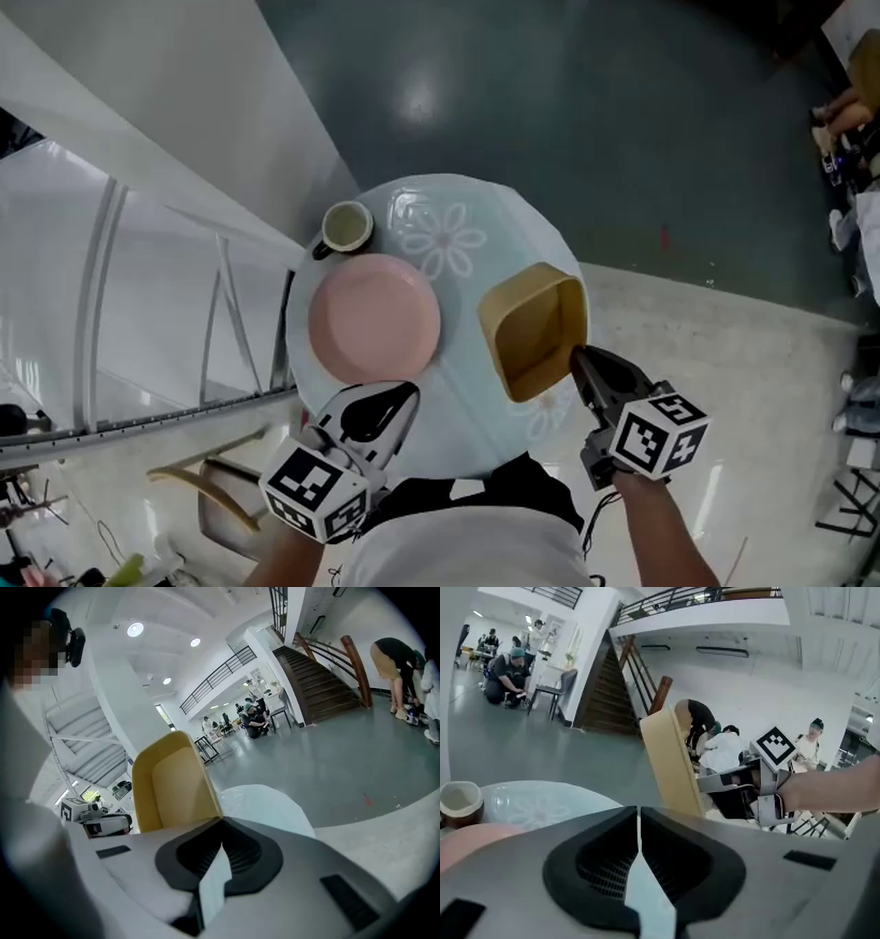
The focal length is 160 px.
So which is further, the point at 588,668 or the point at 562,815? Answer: the point at 588,668
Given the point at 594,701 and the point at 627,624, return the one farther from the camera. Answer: the point at 627,624
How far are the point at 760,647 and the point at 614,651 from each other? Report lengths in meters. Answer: 3.83 m
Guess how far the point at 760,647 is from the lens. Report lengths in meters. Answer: 2.44 m
